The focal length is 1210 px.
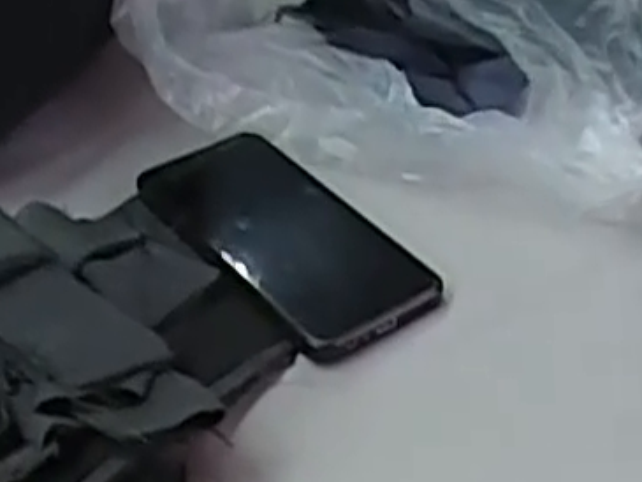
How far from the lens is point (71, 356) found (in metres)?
0.490

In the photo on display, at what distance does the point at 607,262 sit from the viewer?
1.909 feet

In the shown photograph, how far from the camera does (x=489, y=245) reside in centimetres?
59.0

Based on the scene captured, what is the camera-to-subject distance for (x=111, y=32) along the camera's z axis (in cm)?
65.9

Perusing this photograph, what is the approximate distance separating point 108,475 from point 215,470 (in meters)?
0.051

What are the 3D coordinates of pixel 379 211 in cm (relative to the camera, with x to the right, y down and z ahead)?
(2.9, -1.5, 60.4)

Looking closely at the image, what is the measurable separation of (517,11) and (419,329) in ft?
0.688

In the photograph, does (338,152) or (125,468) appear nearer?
(125,468)

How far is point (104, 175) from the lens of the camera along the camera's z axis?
2.163 ft

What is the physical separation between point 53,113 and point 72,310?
0.182 meters

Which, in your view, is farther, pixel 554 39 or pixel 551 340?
pixel 554 39

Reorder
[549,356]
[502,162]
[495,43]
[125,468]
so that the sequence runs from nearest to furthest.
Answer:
[125,468], [549,356], [502,162], [495,43]

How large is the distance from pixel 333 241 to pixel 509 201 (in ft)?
0.306

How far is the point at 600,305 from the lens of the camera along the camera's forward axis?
565mm

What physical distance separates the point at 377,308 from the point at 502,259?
2.98 inches

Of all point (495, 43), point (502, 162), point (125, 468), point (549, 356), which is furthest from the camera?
point (495, 43)

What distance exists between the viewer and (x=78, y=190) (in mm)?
655

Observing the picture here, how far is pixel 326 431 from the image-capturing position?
50.8cm

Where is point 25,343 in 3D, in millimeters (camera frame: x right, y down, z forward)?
(-123, 43, 510)

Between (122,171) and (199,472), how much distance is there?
212 millimetres

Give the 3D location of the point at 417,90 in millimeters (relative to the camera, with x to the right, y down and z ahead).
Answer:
(52, -80, 639)

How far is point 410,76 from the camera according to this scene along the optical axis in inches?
25.75

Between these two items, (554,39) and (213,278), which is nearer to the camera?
(213,278)
